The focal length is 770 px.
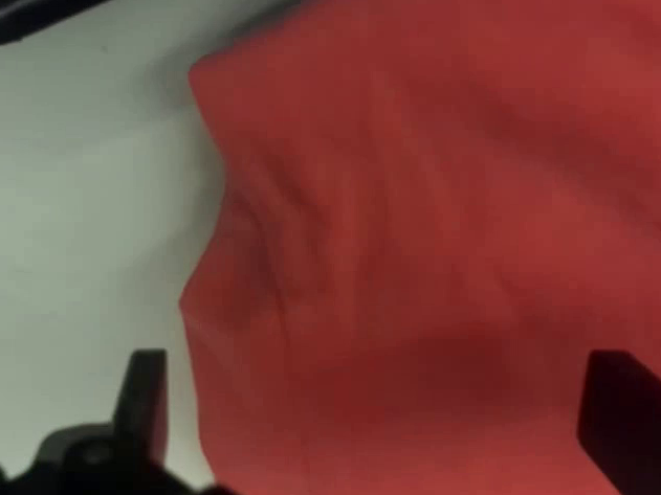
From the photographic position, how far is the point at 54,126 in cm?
21.6

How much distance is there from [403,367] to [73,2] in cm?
12.4

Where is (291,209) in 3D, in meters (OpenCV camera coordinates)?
(-0.010, -0.009, 0.194)

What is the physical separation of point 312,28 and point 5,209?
105 mm

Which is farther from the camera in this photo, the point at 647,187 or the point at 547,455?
the point at 547,455

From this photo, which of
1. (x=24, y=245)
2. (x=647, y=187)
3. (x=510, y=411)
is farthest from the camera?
(x=24, y=245)

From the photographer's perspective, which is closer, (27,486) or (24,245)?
(27,486)

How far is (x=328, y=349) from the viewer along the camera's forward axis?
0.657 ft

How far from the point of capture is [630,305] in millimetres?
185

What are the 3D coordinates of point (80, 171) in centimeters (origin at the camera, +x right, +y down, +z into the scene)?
(-7.3, -2.3, 21.8)

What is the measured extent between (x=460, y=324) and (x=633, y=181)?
0.163ft

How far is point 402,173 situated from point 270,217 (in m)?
0.04

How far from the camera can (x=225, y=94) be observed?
0.19 meters

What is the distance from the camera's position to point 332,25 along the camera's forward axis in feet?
0.59

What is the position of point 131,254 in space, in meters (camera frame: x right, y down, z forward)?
(-0.059, 0.002, 0.222)

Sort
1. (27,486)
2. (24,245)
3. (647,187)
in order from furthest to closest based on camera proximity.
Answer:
(24,245) → (647,187) → (27,486)

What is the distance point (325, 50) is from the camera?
7.18 inches

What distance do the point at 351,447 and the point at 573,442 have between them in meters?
0.05

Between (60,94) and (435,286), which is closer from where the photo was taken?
(435,286)

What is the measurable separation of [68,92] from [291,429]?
0.12 m

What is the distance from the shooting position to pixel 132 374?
0.454 ft

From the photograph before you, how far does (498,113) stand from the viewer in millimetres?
179

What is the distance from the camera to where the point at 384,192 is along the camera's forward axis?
0.622ft
